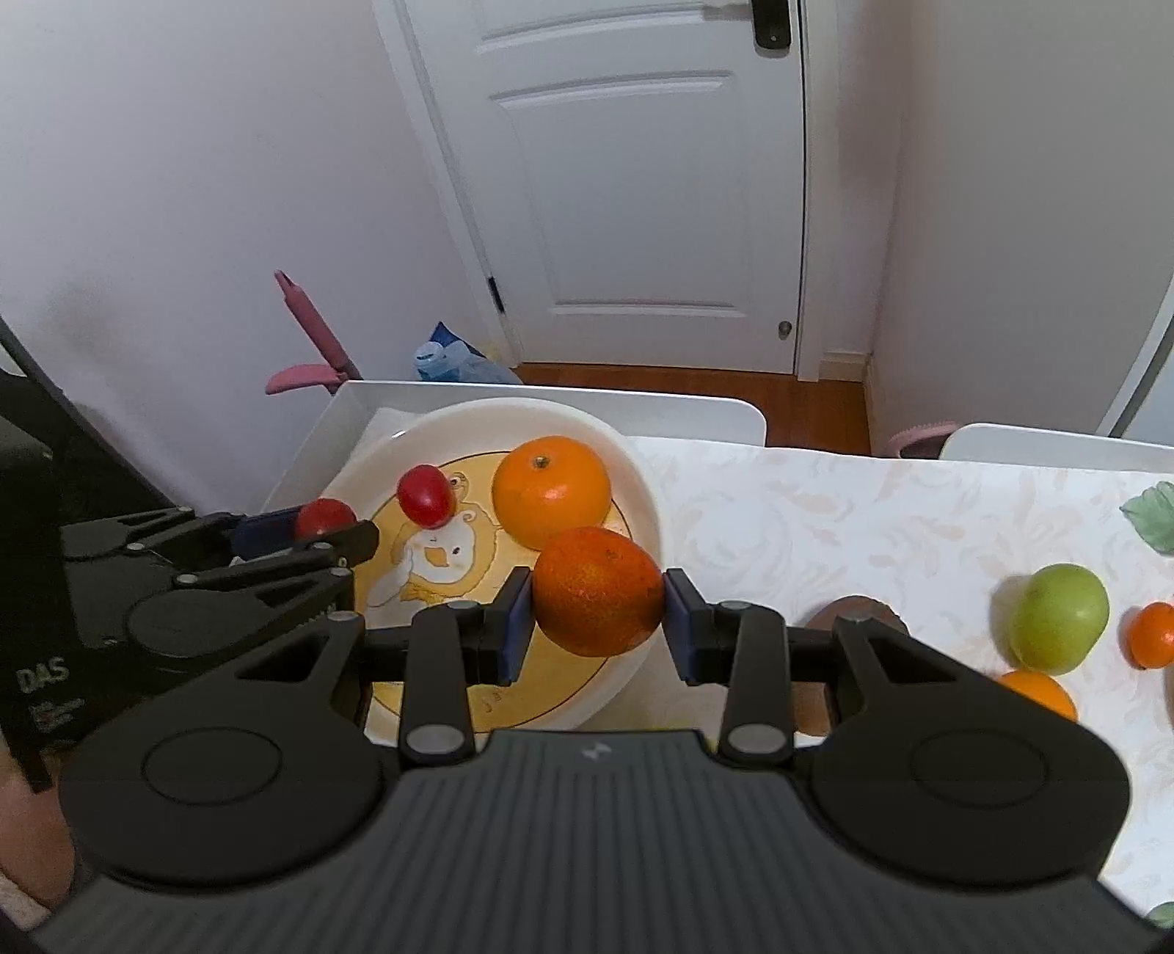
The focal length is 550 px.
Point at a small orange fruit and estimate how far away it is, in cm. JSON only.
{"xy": [552, 485], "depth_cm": 24.8}
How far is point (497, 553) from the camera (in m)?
0.28
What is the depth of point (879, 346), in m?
1.12
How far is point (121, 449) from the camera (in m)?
0.52
